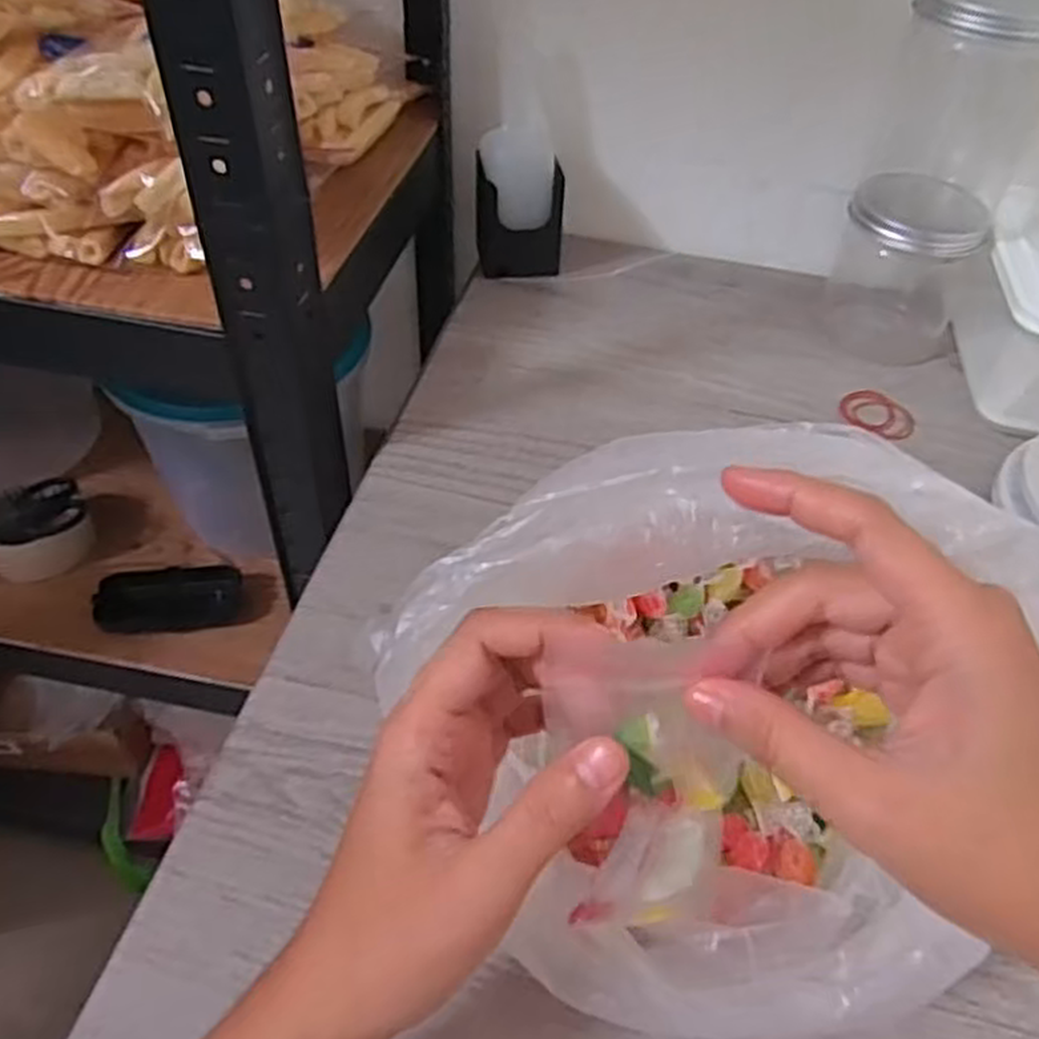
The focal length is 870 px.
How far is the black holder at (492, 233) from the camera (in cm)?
64.4
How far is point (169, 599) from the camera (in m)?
0.719
